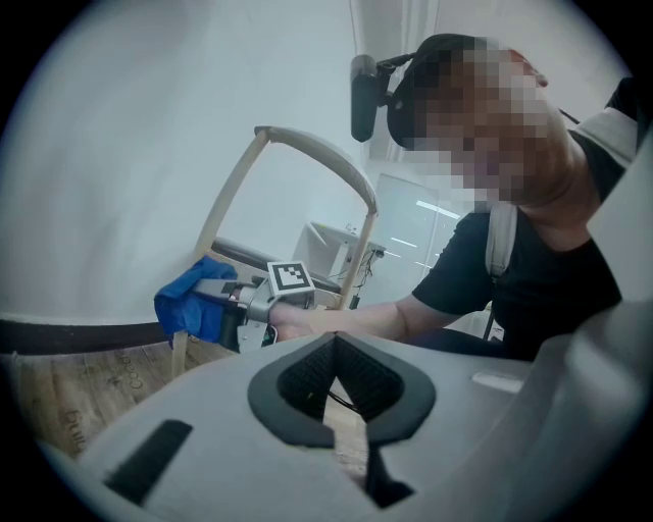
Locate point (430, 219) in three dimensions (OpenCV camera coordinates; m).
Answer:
(1.512, -0.629, 2.069)

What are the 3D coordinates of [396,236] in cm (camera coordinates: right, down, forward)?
(96.2, -36.5, 213.7)

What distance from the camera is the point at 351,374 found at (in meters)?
0.085

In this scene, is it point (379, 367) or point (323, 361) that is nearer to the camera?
point (379, 367)

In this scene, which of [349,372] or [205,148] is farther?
[205,148]

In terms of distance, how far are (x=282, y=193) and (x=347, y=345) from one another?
0.839 meters

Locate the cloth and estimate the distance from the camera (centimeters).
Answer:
(195, 301), 19.1 centimeters

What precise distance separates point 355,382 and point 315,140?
35.6 centimetres

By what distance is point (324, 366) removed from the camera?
89 mm

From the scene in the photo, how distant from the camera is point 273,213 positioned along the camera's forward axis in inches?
30.22

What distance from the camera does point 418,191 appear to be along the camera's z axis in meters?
2.146

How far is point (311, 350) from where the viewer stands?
8.2 centimetres

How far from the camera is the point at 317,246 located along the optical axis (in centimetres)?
146.3

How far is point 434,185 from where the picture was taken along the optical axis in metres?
2.110

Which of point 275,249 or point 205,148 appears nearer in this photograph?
point 205,148

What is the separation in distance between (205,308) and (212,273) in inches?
2.24

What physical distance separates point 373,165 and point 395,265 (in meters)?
1.720

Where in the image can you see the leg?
[182, 353]

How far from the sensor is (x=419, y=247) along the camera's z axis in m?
2.056
